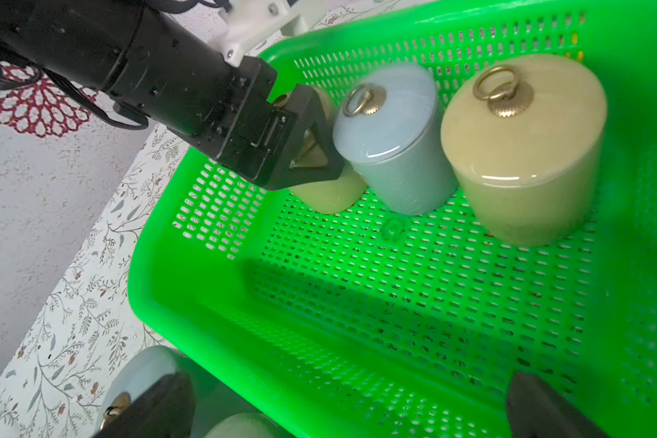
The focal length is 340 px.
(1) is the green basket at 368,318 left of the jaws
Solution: no
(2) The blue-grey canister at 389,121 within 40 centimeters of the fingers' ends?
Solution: yes
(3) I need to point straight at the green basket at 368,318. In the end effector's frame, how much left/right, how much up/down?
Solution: It's 1.4 centimeters right and 10.9 centimeters down in the gripper's frame.
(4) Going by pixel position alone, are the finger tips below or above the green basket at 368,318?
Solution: In the photo, the finger tips are below the green basket at 368,318.
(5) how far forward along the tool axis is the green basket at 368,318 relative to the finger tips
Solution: About 14.0 centimeters, forward only.
